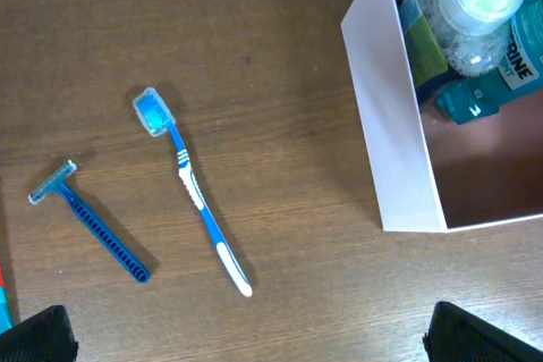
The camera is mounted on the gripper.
* **the blue-and-white toothbrush at column 151, row 108 depth value (millimetres):** 302
* **fingertip-to-blue razor at column 54, row 185 distance (millimetres):** 260
* **the blue-and-white toothbrush at column 151, row 108 horizontal side vs hand:** left
